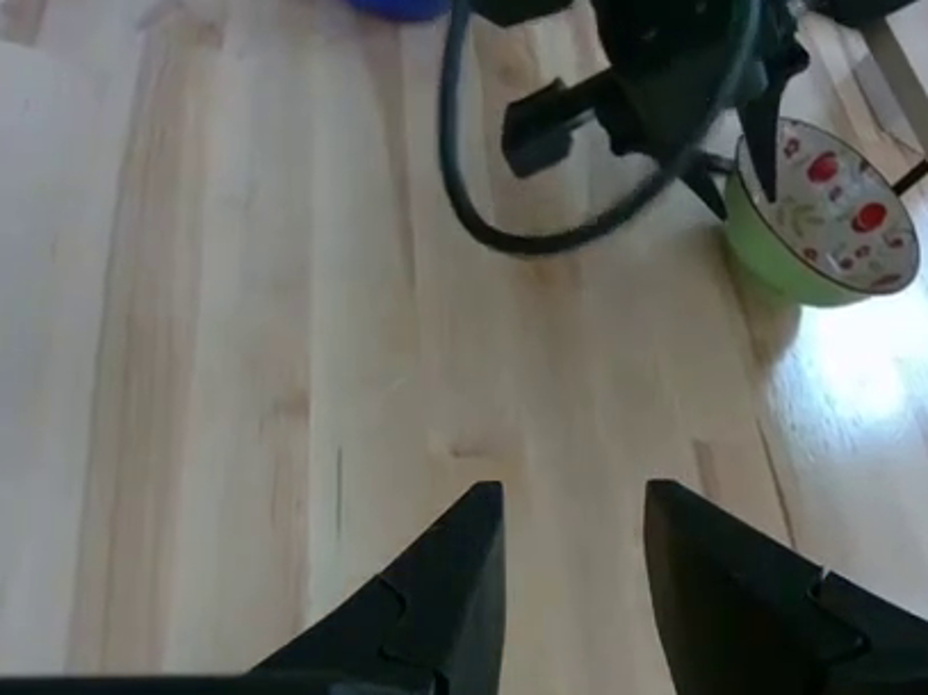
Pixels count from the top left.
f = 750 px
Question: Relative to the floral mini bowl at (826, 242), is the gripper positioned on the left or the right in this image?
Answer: left

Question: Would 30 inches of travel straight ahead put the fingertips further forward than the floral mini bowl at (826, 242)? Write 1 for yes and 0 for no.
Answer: 1

